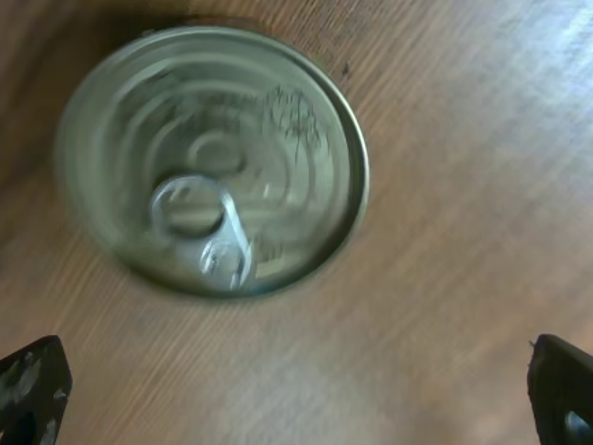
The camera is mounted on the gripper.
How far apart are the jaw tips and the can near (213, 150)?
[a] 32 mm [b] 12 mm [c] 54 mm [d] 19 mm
c
